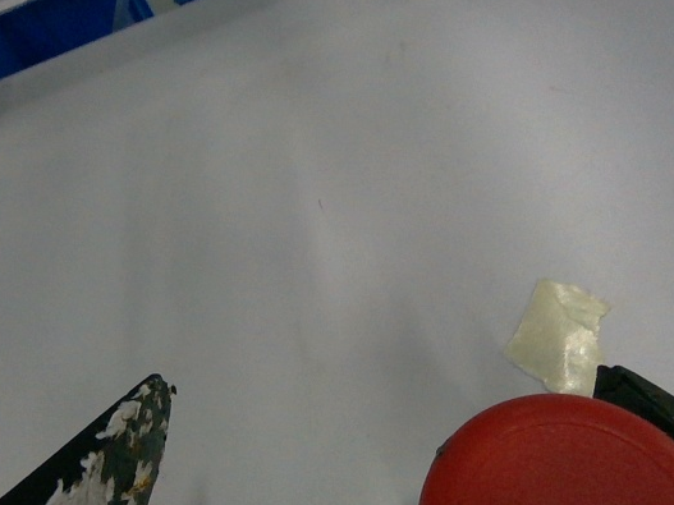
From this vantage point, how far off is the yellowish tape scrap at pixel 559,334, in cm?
approximately 14.0 cm
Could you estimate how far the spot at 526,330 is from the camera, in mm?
approximately 143 mm
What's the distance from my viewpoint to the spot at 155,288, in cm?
approximately 18.3 cm
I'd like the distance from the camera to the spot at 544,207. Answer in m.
approximately 0.162 m
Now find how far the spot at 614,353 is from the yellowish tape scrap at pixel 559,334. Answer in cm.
approximately 1.4 cm
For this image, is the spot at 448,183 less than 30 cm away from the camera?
yes
